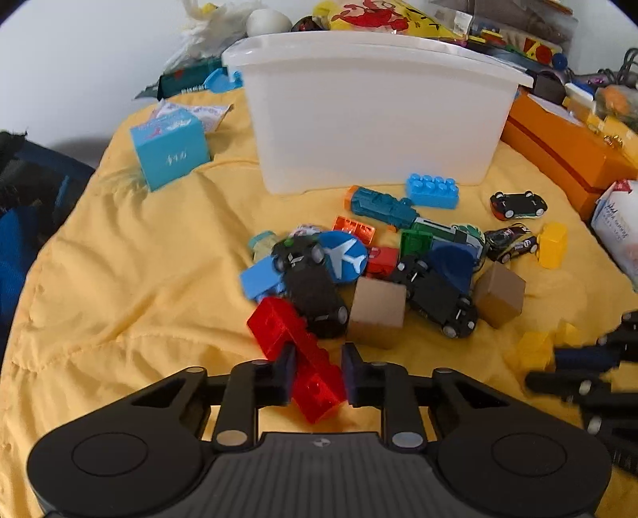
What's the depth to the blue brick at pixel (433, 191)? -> Its depth is about 24.3cm.
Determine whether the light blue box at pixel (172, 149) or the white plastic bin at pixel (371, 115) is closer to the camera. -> Should be the white plastic bin.
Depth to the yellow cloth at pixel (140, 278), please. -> 19.8cm from the camera.
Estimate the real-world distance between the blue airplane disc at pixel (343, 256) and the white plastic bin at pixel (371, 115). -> They're about 12.0cm apart.
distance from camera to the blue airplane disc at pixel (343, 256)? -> I'd estimate 18.7cm.
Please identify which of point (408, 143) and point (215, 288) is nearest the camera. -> Point (215, 288) is closer.
